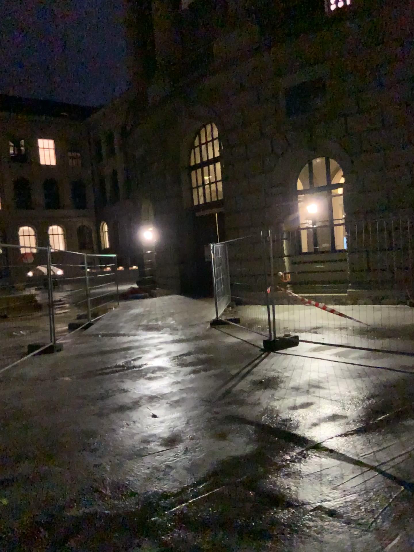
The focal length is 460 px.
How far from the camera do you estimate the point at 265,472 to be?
3225mm

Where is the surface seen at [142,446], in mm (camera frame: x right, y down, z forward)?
(-525, 1453, 3789)

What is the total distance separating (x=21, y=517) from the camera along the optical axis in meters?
2.81

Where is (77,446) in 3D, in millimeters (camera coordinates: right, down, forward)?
(-1080, 1483, 3867)

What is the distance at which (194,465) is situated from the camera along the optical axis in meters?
3.38

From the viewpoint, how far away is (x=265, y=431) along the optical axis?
3992 mm

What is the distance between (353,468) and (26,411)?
3390mm

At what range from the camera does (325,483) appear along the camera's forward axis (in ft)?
9.92

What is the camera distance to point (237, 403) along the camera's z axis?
4781mm

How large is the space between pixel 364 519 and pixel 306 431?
4.39 feet

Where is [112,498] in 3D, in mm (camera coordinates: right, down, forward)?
(-609, 1479, 2982)

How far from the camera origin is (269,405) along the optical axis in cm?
466

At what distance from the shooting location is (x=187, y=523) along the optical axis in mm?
2668

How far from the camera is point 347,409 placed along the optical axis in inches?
173
